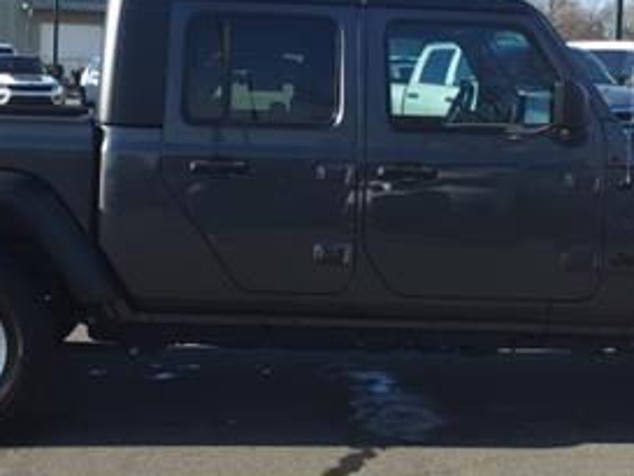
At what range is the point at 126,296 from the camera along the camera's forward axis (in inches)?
212

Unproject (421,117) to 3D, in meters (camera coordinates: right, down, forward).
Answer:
(0.45, -0.52, 5.33)

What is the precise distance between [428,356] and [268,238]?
2.08 metres

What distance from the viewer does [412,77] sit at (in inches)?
211

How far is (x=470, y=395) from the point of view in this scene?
20.7 feet

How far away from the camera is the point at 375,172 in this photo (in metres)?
5.28

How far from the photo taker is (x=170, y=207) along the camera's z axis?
17.3 ft

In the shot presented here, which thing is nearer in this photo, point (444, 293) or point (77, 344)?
point (444, 293)

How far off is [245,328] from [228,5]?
1429 mm

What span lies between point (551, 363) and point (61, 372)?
8.83ft

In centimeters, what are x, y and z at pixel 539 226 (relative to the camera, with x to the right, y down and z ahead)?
(95, -5, 534)

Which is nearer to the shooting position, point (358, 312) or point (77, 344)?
point (358, 312)

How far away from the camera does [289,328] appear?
5488 mm

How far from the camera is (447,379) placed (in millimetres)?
6606

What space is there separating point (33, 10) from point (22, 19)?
7855 mm

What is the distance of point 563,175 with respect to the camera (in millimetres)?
5324

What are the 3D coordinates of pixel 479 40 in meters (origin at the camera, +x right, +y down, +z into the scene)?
(0.71, -0.87, 5.40)

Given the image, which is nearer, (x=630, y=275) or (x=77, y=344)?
(x=630, y=275)

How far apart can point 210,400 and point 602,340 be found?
1907mm

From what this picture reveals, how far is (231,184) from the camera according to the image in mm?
5258

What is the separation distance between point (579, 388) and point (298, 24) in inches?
98.4
